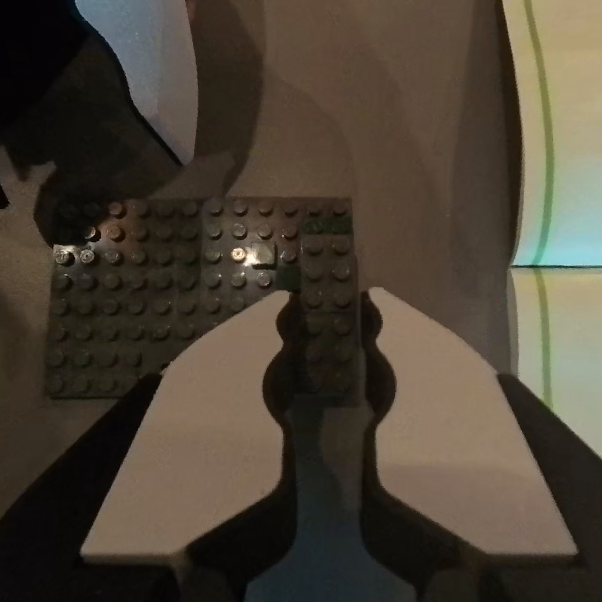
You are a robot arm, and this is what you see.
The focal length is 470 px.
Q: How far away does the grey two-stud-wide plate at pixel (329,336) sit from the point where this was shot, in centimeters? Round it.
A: approximately 15 centimeters
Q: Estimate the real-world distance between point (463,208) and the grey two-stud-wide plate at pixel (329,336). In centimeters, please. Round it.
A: approximately 6 centimeters
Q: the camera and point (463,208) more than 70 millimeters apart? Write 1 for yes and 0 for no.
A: 1
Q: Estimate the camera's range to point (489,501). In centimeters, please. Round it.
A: approximately 7 centimeters
